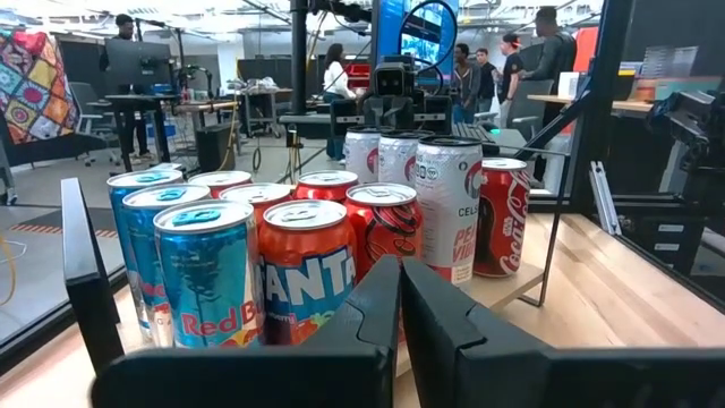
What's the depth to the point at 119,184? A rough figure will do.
Approximately 266 mm.
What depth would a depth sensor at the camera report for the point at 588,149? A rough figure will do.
I'd say 697 mm.
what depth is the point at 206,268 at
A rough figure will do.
Roughly 185 mm from the viewpoint.
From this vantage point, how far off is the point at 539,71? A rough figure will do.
Estimated at 3336 mm.
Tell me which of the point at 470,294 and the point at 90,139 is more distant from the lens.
The point at 90,139, it's more distant.
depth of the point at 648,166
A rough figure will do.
The point at 648,166 sits about 2847 mm away.
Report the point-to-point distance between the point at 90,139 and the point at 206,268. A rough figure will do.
I'd say 6120 mm.
